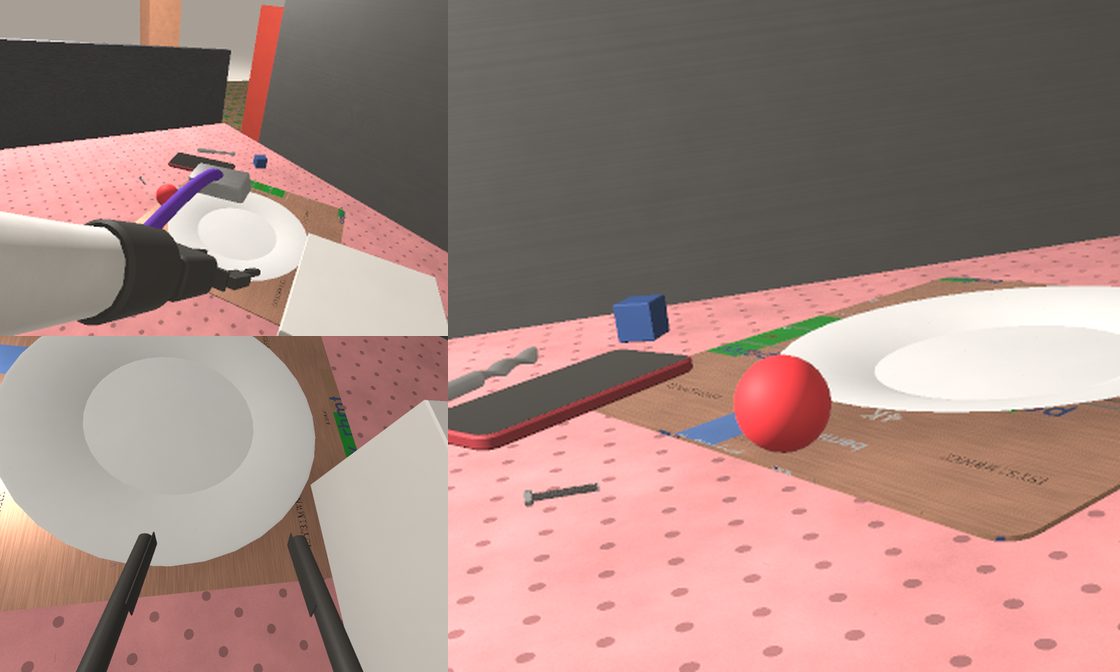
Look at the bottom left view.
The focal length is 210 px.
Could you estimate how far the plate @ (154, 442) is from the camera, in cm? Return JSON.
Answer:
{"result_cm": 16.7}
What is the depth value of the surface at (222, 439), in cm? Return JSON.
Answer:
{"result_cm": 17.7}
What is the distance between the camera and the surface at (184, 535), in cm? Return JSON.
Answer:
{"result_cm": 13.9}
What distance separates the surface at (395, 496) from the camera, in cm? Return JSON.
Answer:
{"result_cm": 10.8}
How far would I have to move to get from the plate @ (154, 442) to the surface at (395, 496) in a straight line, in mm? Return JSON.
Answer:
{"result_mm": 160}
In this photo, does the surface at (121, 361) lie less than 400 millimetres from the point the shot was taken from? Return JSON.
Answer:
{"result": true}
